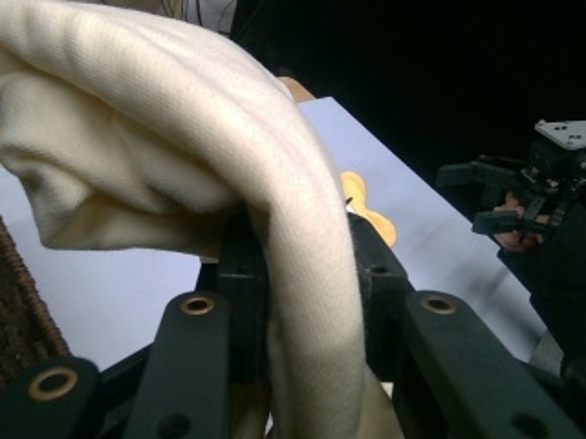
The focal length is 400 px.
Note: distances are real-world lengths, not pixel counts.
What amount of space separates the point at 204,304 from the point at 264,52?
5.837 feet

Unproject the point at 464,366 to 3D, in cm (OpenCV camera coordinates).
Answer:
(2.4, 2.1, 5.8)

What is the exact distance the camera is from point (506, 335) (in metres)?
0.53

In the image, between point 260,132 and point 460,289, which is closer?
point 260,132

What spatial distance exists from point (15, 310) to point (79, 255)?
12.4 centimetres

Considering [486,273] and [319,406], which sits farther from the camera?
[486,273]

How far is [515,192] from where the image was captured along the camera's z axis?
464 millimetres

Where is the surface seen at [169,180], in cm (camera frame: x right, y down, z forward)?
(-2.5, -0.8, 7.8)

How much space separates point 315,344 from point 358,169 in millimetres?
583

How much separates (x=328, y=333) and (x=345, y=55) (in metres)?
1.49

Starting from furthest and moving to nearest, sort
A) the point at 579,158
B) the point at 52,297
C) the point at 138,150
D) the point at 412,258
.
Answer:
the point at 412,258, the point at 579,158, the point at 52,297, the point at 138,150

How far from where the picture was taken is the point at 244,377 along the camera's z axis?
75mm

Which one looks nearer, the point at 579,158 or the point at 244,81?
the point at 244,81

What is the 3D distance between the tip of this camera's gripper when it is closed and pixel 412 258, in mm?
463

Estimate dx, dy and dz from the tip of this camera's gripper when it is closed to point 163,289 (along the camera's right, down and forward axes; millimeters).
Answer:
(-120, 59, 251)

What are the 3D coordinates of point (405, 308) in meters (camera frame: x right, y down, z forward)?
(0.020, 0.016, 0.072)

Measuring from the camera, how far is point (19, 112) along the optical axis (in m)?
0.07

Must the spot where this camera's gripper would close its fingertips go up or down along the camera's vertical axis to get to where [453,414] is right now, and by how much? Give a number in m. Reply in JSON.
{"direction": "down", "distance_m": 0.018}

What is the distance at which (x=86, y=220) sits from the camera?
0.09 meters

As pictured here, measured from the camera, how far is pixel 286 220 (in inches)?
2.76

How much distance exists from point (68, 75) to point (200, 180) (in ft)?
0.10

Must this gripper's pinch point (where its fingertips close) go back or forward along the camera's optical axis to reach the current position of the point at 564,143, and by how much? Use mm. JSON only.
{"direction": "forward", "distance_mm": 290}

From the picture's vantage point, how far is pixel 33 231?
1.131ft

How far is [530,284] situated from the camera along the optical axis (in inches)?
18.89

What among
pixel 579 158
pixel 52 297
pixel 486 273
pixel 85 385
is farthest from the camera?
pixel 486 273

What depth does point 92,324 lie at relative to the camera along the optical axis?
1.039 ft
